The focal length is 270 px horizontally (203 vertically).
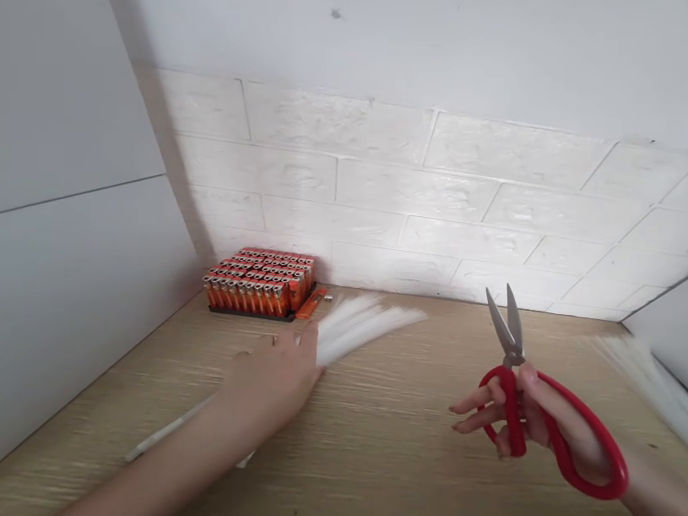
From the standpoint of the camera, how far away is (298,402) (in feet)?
0.740

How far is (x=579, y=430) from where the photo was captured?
14.9 cm

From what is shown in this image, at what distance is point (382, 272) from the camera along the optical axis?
443 mm

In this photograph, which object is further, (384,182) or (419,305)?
(419,305)

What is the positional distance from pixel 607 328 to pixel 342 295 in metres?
0.463

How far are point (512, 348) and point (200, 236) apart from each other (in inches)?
18.89

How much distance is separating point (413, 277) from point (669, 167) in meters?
0.367

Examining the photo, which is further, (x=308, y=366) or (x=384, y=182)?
(x=384, y=182)

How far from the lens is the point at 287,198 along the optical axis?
15.01 inches

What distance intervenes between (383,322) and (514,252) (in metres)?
0.240

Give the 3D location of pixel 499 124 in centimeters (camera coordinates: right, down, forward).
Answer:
(16.5, -18.9, 25.9)

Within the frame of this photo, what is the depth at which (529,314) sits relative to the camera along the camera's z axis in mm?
426

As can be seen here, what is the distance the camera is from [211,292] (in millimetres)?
396

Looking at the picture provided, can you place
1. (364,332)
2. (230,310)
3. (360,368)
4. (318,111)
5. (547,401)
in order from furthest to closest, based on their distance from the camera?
1. (230,310)
2. (364,332)
3. (360,368)
4. (318,111)
5. (547,401)

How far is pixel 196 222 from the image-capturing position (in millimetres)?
456

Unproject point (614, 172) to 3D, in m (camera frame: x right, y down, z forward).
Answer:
(0.316, -0.133, 0.259)

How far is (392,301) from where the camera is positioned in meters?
0.434

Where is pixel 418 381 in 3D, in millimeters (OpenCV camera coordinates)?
(90, 197, 305)

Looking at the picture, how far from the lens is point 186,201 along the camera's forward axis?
0.426m

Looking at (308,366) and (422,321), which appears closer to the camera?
(308,366)

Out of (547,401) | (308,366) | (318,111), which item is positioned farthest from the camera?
(318,111)

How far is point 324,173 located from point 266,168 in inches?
2.80

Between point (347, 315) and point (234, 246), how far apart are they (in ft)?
0.777
